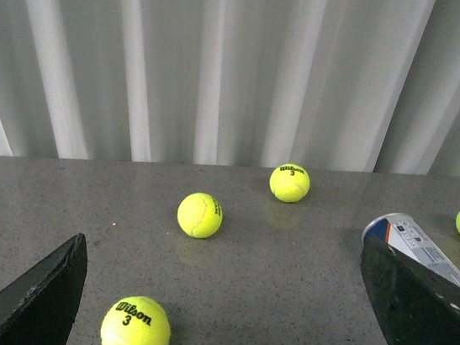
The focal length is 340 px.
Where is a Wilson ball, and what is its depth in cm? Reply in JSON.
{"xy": [135, 332], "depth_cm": 30.7}
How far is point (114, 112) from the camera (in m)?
0.677
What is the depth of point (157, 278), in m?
0.436
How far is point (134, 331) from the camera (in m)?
0.307
